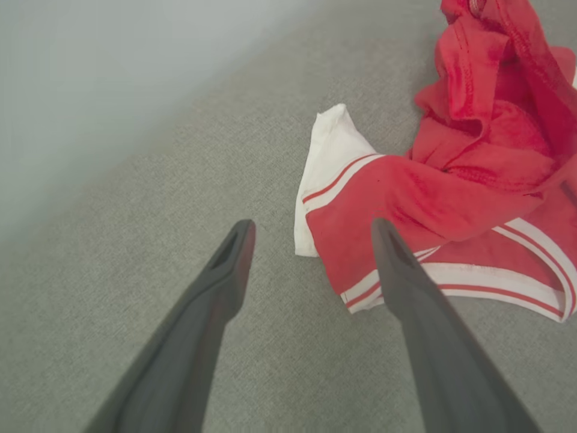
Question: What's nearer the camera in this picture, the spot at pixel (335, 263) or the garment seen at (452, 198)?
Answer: The garment seen at (452, 198), by the look of it.

